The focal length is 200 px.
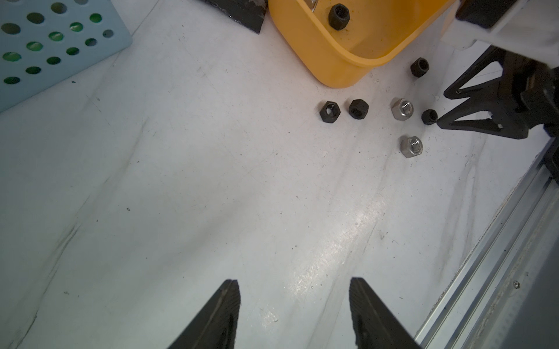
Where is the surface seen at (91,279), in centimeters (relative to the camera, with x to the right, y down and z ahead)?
(-16.3, 8.2, 16.3)

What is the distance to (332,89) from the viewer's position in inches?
9.59

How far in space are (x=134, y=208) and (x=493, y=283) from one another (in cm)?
45.7

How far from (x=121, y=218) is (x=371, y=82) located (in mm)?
313

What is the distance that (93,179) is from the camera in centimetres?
17.1

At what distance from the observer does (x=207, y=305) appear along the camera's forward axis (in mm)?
77

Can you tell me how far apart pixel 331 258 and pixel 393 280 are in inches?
3.39

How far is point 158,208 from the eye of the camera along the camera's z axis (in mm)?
181

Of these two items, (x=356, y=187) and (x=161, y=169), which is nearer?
(x=161, y=169)

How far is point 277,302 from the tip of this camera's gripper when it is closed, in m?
0.13

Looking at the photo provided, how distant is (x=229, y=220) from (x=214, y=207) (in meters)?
0.02

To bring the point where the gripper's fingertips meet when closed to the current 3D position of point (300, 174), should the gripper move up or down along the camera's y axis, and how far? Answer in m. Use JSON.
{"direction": "up", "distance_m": 0.051}

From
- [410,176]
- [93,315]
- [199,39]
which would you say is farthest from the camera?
[410,176]

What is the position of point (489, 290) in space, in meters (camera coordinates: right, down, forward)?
(0.284, 0.153, 0.274)

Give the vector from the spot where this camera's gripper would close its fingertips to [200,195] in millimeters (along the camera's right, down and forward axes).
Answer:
(-84, -31, 96)

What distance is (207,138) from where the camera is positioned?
0.20 meters

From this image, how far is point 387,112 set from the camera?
262 millimetres

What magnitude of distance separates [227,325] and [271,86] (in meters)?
0.21

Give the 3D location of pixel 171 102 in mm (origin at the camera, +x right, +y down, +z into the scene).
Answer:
(-114, -67, 194)

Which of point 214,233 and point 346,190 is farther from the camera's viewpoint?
point 346,190

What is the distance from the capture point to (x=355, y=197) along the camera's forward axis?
23.5 cm

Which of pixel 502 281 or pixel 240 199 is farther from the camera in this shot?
pixel 502 281

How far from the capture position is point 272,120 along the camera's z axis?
0.718ft

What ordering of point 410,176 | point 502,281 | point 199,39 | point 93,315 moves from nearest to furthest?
point 93,315 → point 199,39 → point 410,176 → point 502,281

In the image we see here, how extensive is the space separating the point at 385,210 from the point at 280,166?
5.59 inches

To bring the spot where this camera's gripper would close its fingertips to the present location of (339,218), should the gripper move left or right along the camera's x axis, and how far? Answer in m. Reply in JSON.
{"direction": "right", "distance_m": 0.061}

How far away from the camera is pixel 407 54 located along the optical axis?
284 mm
